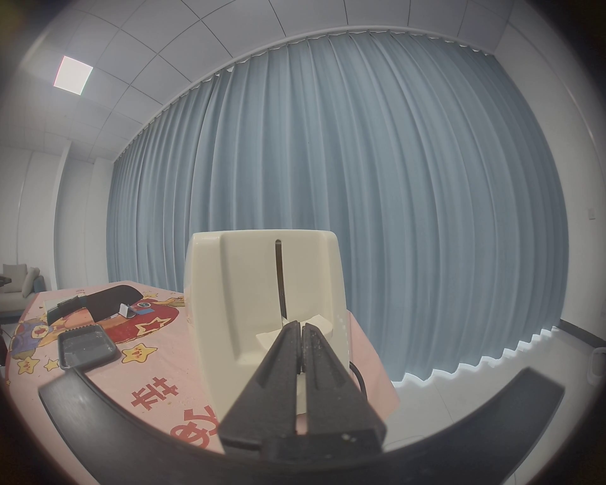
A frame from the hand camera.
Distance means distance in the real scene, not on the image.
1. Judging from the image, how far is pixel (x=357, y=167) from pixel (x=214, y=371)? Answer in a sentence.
The distance is about 97.4 cm.
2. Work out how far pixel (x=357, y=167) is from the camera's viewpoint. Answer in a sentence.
I'd estimate 83.4 cm.
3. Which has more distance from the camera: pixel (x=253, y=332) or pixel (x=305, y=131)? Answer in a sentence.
The more distant is pixel (x=305, y=131).
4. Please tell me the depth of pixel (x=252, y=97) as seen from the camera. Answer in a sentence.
The camera is 101.4 cm from pixel (x=252, y=97).
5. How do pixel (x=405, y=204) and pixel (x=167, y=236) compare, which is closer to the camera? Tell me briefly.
Should be pixel (x=405, y=204).
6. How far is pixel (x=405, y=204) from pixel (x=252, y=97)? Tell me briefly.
Close to 135.9 cm.
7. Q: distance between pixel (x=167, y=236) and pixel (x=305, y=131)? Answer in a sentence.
It's about 146.1 cm.
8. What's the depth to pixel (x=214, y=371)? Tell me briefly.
Approximately 7.5 cm.
